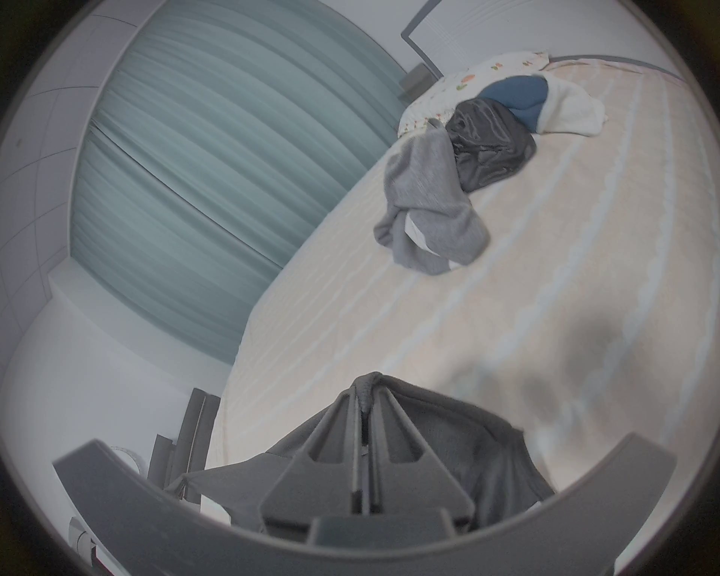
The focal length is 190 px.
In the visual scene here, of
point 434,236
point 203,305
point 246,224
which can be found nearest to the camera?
point 434,236

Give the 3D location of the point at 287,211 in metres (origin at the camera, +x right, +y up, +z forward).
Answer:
(-0.512, 0.544, 1.272)

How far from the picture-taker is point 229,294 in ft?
5.17

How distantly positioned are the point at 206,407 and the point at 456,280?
248.6cm

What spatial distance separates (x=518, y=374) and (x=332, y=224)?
845mm

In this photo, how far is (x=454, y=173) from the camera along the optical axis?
24.9 cm

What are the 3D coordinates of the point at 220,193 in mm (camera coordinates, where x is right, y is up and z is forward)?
(-995, 680, 1116)

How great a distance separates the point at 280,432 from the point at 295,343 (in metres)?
0.21

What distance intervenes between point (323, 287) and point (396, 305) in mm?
275

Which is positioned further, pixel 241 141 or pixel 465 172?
pixel 241 141

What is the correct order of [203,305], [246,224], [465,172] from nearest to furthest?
[465,172] < [246,224] < [203,305]

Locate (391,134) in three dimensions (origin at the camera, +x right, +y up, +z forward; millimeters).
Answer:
(222, 1071, 1127)

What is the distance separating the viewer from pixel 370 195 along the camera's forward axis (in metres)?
0.65

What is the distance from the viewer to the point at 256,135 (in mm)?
963

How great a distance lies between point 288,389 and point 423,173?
44.5 centimetres

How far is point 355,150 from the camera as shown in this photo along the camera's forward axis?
3.709ft

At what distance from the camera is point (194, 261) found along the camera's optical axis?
1348mm

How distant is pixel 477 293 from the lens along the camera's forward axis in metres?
0.18

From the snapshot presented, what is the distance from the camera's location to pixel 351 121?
1024 millimetres

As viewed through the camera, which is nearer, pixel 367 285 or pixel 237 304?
pixel 367 285

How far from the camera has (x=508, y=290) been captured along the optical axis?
0.16 metres

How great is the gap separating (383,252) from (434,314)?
0.19 metres
